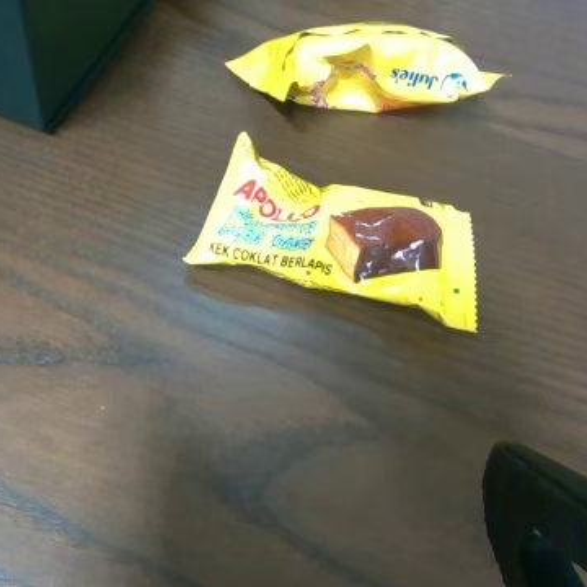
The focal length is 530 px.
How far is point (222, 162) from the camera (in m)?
0.236
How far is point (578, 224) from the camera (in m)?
0.248
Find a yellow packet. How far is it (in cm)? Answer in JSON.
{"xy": [367, 243], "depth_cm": 19.5}
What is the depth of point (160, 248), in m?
0.210
